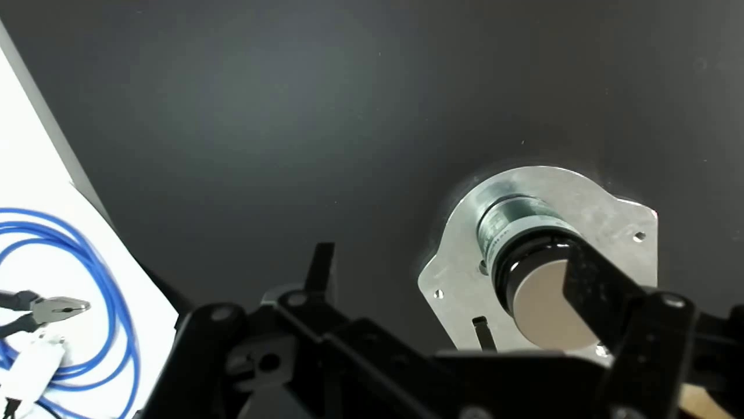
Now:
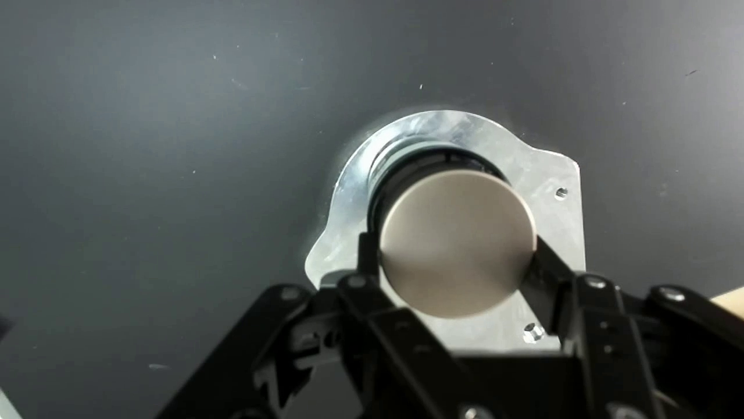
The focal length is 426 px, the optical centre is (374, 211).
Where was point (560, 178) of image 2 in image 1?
[640, 224]
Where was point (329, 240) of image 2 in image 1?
[439, 261]
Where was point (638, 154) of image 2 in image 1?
[716, 204]
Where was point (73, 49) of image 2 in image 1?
[256, 109]
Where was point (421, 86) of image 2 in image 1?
[522, 142]
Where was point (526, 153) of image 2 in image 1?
[610, 203]
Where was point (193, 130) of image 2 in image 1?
[338, 170]
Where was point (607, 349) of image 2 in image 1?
on the gripper
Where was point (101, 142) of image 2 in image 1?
[270, 177]
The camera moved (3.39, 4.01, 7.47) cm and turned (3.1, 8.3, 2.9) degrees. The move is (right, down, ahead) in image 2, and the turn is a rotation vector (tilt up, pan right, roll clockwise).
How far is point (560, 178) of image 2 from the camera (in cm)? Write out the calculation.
In image 1: (640, 224)
Lens distortion: small
Without the rotation = (640, 224) rotated by (-3.1, -8.3, -2.9) degrees = (562, 234)
Parallax in y = 234 - 178 = 56 px
Pixels from centre = 234 - 211 = 23 px
Depth = (focal length * move down - pixels from centre * move ahead) / parallax = (426 * 4.01 - 23 * 7.47) / 56 = (1708.26 - 171.81) / 56 = 1536.45 / 56 = 27.4 cm
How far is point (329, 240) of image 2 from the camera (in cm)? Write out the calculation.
In image 1: (439, 261)
Lens distortion: small
Without the rotation = (439, 261) rotated by (-3.1, -8.3, -2.9) degrees = (380, 282)
Parallax in x = 380 - 329 = 51 px
Pixels from centre = 380 - 374 = 6 px
Depth = (focal length * move right - pixels from centre * move ahead) / parallax = (426 * 3.39 - 6 * 7.47) / 51 = (1444.14 - 44.82) / 51 = 1399.32 / 51 = 27.4 cm
